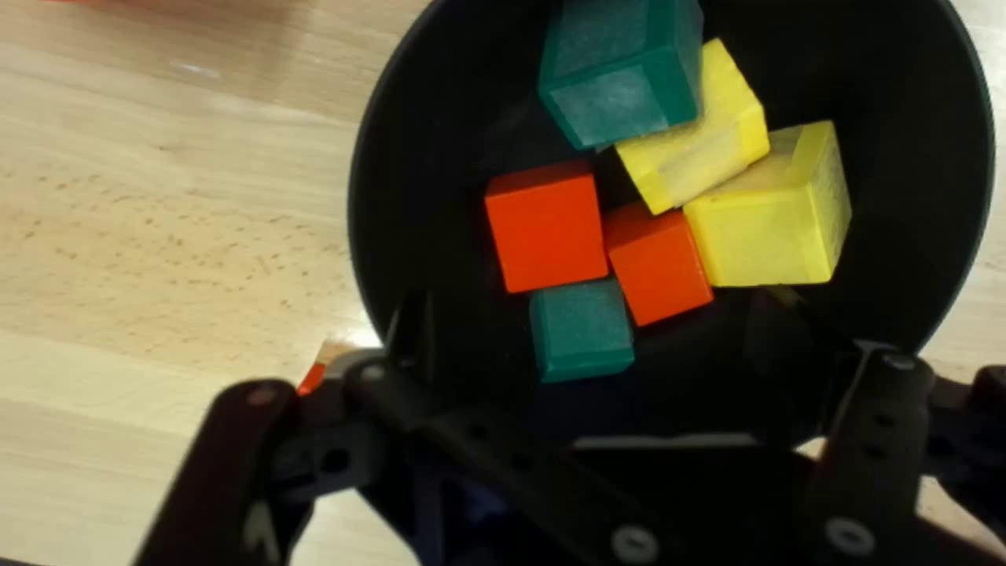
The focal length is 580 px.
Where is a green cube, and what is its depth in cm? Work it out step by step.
Position in the image: (585, 331)
Endpoints: (533, 338), (629, 323)
Size in pixels = √((629 − 533)² + (338 − 323)²) = 97 px
Actual size ≈ 3.6 cm
Distance from the camera = focal length × actual size ÷ size in pixels = 580 × 3.6 ÷ 97 = 21.5 cm
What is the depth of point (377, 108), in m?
0.15
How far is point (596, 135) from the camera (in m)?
0.16
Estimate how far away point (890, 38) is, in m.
0.15
